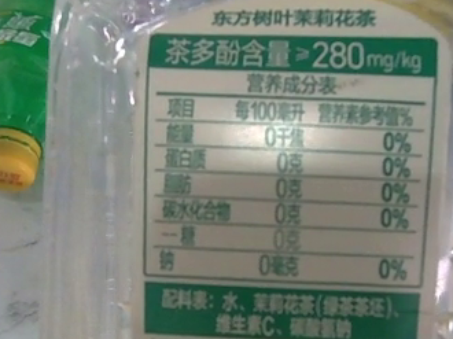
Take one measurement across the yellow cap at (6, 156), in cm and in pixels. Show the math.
Physical size ≈ 3.2 cm
Edge pixels: (1, 190), (12, 129)
Size in the image = √((12 − 1)² + (190 − 129)²) = 62 px
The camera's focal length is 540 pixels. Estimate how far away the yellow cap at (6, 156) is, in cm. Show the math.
Depth = focal length × physical size ÷ size in the image = 540 × 3.2 ÷ 62 = 27.9 cm
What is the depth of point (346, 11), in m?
0.060
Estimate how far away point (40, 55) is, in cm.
29.0
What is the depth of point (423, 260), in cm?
6.0
